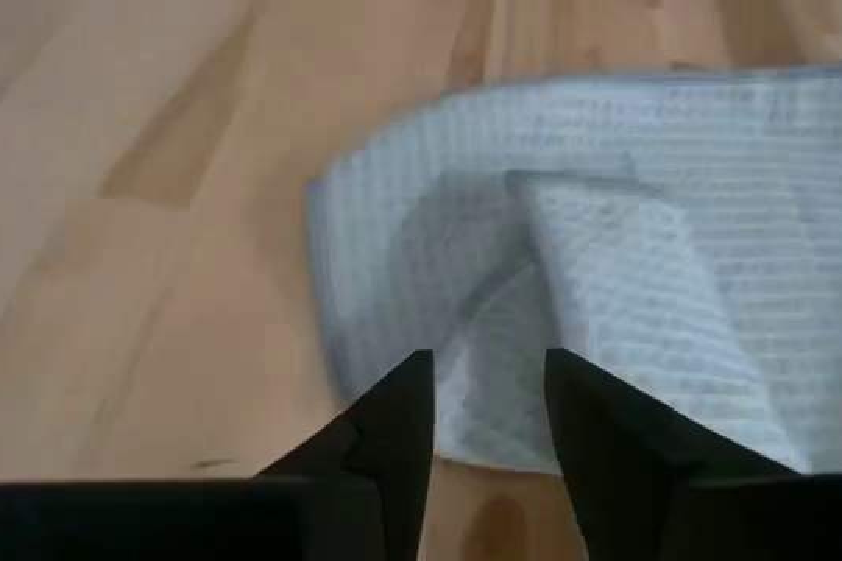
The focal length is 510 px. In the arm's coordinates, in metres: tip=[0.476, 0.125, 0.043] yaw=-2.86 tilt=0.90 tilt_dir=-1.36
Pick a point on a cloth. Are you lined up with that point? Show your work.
Cloth: at (732, 223)
Where the gripper would land if lowered vertically: (476, 417)
Error right in the picture ≈ 0.095 m
Error up in the picture ≈ 0.072 m
Picture right, in the arm's axes = (cos(yaw), sin(yaw)) = (cos(-2.86), sin(-2.86)) = (-0.961, -0.278)
Picture up, in the arm's axes = (-sin(yaw), cos(yaw)) = (0.278, -0.961)
Move = error right · picture right + error up · picture up = 0.095 · (-0.961, -0.278) + 0.072 · (0.278, -0.961) = (-0.071, -0.096) m
Target = tip + move = (0.476, 0.125) + (-0.071, -0.096) = (0.405, 0.029) m
Distance to move = √((-0.071)² + (-0.096)²) = 0.119 m
Lined up (within 0.02 m)? 0.119 ≥ 0.02, so no
